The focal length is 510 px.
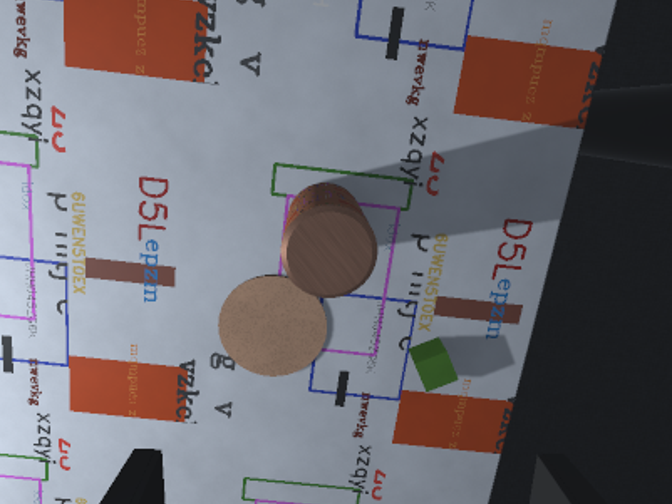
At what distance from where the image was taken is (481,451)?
1.749 ft

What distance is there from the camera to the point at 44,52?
16.24 inches

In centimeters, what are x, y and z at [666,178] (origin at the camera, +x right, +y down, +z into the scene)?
(74.2, -16.6, 119.3)

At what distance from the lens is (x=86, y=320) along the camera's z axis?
47.5cm

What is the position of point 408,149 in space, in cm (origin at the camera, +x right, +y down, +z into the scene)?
(6.2, -8.9, 44.9)

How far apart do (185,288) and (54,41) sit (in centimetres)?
23.5

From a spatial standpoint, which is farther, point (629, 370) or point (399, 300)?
point (629, 370)

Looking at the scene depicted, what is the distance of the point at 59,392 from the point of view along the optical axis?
493 millimetres

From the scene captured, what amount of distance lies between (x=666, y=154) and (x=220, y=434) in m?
0.543

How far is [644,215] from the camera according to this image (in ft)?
3.980

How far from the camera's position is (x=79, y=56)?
1.360 feet

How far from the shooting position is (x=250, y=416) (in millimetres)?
510

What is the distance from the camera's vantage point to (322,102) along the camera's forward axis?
43.5 cm

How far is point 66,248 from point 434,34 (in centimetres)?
37.4

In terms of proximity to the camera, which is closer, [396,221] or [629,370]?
[396,221]

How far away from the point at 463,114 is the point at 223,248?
241 mm

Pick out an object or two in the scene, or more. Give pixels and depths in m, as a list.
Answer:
- can [327,241]: 0.341 m
- cube [433,364]: 0.469 m
- coaster [272,325]: 0.481 m
